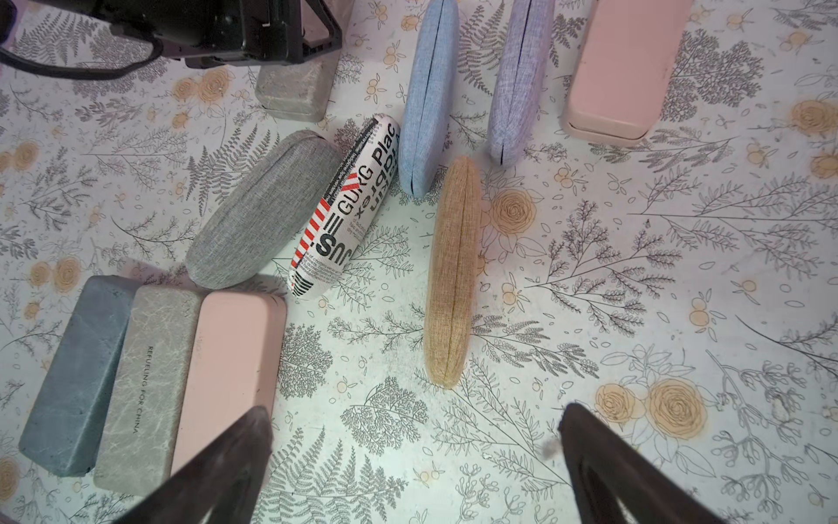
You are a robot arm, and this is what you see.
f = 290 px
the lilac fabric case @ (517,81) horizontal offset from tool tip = Right by 7.7 centimeters
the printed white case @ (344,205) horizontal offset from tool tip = Left by 5.8 centimeters
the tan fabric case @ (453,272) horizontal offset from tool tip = Right by 2.5 centimeters
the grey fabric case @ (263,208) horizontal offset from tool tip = Left by 13.1 centimeters
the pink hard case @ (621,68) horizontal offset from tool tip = Right by 16.7 centimeters
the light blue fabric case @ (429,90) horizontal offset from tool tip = Right by 0.9 centimeters
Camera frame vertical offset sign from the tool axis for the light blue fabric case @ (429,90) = Up
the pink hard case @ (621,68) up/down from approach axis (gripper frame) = Up by 11.1 centimeters
